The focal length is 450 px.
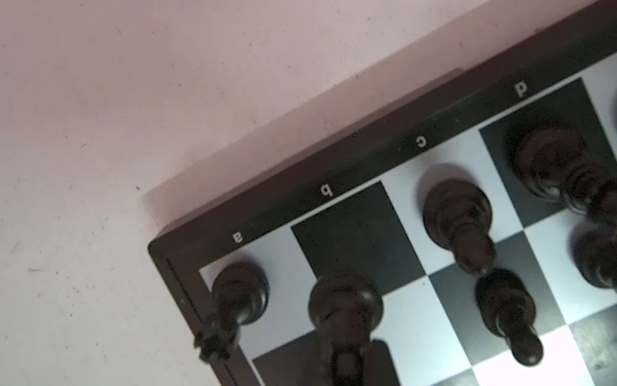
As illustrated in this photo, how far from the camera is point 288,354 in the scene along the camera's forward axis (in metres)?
0.157

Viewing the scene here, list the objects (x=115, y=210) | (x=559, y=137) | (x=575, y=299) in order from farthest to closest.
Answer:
(x=115, y=210) → (x=575, y=299) → (x=559, y=137)

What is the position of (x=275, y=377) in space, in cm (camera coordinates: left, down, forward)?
(1.0, 5.5, 16.0)

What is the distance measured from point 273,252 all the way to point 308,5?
75mm

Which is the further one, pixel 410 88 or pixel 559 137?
pixel 410 88

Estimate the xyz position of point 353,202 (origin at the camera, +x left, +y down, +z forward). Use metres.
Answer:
(-0.014, 0.002, 0.139)

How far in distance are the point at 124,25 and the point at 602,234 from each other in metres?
0.162

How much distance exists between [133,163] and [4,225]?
0.185ft

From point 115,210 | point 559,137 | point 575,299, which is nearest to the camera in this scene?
point 559,137

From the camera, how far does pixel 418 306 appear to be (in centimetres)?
14.5

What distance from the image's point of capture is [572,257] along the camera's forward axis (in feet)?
0.440

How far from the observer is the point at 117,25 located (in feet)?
0.492

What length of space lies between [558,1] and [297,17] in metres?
0.082

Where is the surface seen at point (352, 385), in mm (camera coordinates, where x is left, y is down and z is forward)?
(-8, 31, 86)

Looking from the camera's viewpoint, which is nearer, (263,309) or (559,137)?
(559,137)

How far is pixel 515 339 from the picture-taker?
0.405 ft

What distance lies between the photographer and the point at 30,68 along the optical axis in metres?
0.159

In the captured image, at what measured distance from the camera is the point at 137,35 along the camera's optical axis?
150 millimetres

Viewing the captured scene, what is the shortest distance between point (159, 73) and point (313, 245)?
0.075m

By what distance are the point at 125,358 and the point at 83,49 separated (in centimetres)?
10.8

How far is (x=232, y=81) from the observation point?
0.491 feet

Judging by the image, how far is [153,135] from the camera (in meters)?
0.159
